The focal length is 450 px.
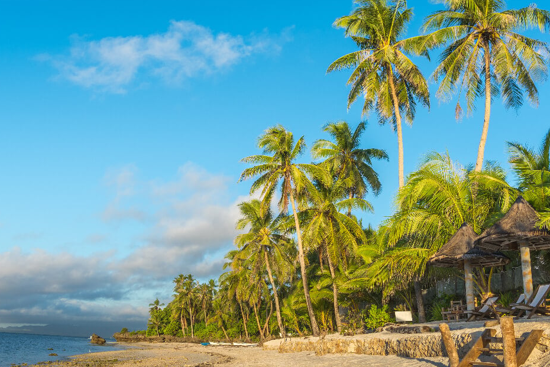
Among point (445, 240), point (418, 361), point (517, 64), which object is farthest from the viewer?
point (517, 64)

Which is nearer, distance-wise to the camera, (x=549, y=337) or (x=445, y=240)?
(x=549, y=337)

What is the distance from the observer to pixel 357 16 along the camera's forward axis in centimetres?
2441

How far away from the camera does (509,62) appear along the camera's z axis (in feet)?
65.2

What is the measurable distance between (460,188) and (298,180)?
32.6 ft

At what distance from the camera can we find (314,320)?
24.4 metres

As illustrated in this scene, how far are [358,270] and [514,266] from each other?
6.26m

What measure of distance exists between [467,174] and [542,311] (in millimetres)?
7490

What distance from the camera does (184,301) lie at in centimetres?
6616

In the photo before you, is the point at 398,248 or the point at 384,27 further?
the point at 384,27

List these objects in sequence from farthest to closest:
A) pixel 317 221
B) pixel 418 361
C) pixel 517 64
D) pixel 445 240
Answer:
pixel 317 221, pixel 517 64, pixel 445 240, pixel 418 361

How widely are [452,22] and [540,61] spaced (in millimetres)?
4368

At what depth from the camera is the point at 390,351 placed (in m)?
11.8

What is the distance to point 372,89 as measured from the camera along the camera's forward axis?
23225 mm

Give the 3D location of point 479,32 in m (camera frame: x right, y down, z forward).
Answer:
(9.29, -6.89, 20.58)

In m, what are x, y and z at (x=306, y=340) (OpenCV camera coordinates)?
(1.34, 6.73, 19.49)

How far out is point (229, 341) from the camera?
49727mm

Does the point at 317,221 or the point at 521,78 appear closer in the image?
the point at 521,78

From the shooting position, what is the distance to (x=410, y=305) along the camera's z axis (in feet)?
66.7

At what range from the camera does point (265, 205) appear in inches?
1059

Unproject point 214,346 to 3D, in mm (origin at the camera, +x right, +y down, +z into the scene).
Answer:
(-6013, 16078, 44174)

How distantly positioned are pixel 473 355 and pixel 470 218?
32.2 feet

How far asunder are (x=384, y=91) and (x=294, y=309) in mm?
16226
